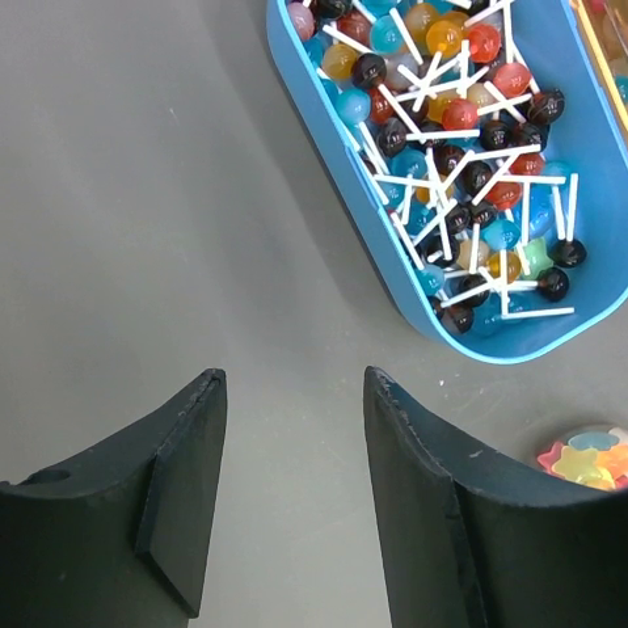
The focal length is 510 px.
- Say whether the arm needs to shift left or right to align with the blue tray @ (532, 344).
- right
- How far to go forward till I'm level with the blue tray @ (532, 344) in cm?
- about 4.6 cm
